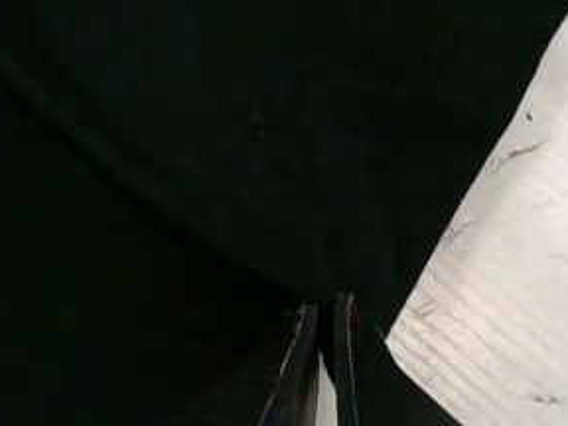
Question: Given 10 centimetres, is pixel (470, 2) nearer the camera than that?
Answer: No

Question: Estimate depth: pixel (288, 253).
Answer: 17.7 centimetres

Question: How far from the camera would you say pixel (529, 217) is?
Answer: 18.4 centimetres

